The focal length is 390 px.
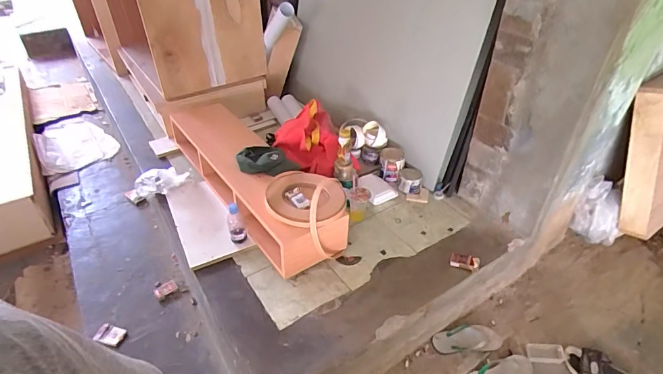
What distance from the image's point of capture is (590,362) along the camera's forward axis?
4.404 feet

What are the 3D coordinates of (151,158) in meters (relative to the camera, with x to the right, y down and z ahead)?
(-0.948, -0.152, 2.079)

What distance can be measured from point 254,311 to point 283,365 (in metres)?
0.202

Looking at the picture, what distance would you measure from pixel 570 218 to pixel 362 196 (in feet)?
3.233

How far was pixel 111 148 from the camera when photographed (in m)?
2.563

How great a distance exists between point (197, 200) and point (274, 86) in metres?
0.975

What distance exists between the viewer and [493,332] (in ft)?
4.859

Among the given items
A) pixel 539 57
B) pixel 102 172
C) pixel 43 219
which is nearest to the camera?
pixel 539 57

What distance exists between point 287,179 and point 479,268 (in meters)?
0.751

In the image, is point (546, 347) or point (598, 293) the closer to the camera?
point (546, 347)

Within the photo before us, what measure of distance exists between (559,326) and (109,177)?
7.706 ft

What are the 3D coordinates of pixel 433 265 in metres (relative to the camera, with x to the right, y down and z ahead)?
(0.363, 0.279, 1.394)

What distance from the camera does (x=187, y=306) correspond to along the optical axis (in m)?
1.546

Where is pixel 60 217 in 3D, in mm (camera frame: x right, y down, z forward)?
(-1372, 156, 1994)

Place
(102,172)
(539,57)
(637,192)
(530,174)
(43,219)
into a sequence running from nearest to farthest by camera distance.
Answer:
(539,57) < (530,174) < (637,192) < (43,219) < (102,172)

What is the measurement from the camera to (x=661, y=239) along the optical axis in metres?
1.743

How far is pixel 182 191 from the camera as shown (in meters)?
1.664

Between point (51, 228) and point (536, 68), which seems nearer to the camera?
point (536, 68)

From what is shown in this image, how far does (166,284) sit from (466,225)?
1.228 meters

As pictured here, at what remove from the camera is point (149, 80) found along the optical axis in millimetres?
2247

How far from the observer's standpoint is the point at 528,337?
1.501m

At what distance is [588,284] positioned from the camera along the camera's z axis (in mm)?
1634

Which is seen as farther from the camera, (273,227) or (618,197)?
(618,197)
